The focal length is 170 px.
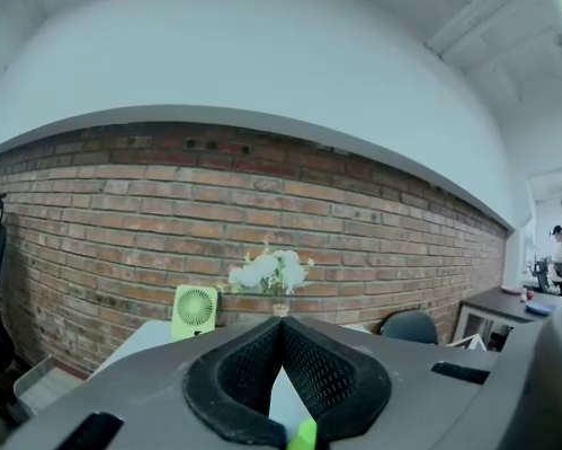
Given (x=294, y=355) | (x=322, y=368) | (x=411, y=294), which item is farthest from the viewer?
(x=411, y=294)

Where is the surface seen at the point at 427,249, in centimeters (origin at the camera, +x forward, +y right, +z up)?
(72.0, 75.5, -11.9)

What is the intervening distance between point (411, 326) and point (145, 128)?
4.556 ft

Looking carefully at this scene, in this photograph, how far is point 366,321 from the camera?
0.62m

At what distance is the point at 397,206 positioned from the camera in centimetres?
68.6

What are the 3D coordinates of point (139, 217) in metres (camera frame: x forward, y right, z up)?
(0.474, -0.475, 0.032)

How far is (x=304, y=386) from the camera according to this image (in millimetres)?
74

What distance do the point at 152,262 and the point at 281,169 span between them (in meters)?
0.54

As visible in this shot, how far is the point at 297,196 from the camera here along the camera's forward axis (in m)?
0.59

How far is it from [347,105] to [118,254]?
92.6 cm

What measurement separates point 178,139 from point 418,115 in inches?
39.27

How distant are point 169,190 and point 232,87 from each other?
1.236 ft

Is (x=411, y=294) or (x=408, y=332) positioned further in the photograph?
(x=411, y=294)

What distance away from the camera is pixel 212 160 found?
53.8 centimetres

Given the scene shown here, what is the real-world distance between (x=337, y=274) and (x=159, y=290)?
0.63 meters

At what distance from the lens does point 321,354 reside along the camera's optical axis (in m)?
0.07

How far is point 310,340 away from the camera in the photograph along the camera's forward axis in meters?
0.07

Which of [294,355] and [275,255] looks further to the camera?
[275,255]

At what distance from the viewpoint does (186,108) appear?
411 millimetres

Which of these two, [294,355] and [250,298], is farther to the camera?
[250,298]

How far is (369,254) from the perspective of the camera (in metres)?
0.64

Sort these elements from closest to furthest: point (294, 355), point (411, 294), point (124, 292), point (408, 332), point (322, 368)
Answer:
point (322, 368), point (294, 355), point (124, 292), point (408, 332), point (411, 294)

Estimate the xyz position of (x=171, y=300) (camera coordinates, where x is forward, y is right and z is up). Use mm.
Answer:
(476, -363, -248)
